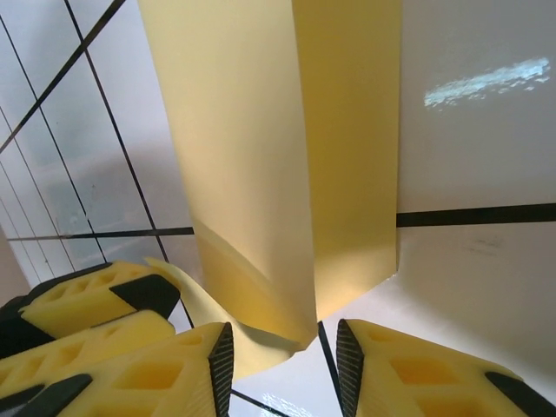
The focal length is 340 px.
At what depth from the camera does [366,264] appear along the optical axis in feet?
0.333

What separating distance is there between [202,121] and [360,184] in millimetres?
68

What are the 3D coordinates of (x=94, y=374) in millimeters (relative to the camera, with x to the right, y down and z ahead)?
(-35, 31, 66)

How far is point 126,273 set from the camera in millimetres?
148

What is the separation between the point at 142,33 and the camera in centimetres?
13.5

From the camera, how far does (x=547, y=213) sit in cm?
7.0

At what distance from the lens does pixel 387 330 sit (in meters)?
0.084

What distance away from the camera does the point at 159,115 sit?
0.483 feet

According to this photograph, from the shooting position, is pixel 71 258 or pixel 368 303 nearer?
pixel 368 303

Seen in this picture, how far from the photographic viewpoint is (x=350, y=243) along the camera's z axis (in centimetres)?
10.1

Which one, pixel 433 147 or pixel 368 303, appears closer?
pixel 433 147

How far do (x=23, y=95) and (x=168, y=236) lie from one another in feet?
0.581

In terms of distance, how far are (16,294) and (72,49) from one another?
0.616 meters

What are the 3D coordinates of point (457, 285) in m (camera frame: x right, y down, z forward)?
(0.046, 0.019, 0.088)

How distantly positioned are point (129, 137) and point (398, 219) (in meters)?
0.139

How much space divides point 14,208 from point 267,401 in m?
0.414

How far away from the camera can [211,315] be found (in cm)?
15.1

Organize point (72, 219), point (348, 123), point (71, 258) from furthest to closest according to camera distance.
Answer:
1. point (71, 258)
2. point (72, 219)
3. point (348, 123)

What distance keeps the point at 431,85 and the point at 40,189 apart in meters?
0.346

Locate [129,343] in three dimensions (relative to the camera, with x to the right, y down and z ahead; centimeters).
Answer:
(-4.8, 4.3, 11.2)

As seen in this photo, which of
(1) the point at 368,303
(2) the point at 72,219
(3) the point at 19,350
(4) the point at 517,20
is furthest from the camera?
(2) the point at 72,219

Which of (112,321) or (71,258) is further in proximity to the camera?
(71,258)

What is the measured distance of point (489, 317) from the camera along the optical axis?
8.6 cm
